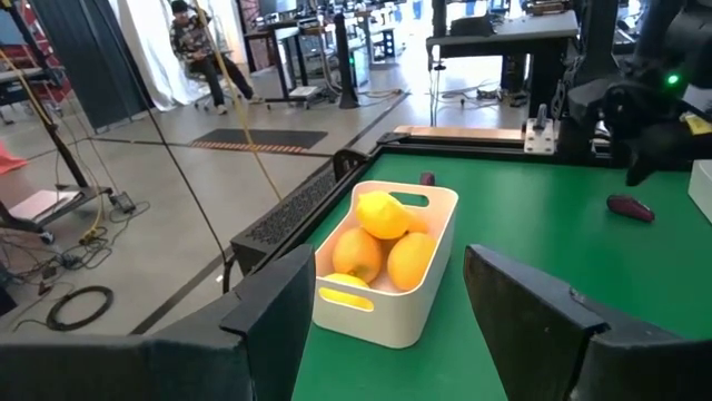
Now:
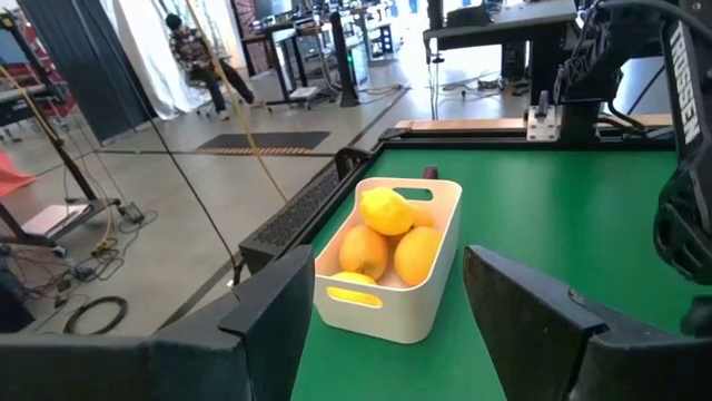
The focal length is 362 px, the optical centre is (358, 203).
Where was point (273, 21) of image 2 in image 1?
[276, 19]
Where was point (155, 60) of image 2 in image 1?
[155, 50]
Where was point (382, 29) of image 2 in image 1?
[385, 33]
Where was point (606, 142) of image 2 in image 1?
[601, 158]
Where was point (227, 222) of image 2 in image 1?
[220, 217]
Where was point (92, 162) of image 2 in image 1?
[86, 148]
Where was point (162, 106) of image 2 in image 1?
[160, 97]
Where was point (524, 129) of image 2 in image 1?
[521, 141]
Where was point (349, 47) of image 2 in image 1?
[352, 49]
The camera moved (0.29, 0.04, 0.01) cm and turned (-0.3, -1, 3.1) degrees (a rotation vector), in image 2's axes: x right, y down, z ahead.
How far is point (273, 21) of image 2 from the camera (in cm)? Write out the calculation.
Match in image 1: (276, 19)
Lens distortion: small
Without the rotation = (276, 19) rotated by (0.3, 1, -3.1) degrees = (273, 22)
Shift in y = 22 - 21 = 1 px, too small to triangulate
Depth ≈ 378.2 cm
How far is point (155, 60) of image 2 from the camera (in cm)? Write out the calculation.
Match in image 1: (155, 50)
Lens distortion: small
Without the rotation = (155, 50) rotated by (0.3, 1, -3.1) degrees = (155, 60)
Shift in x = 155 - 155 = 0 px, too small to triangulate
Depth ≈ 460.4 cm
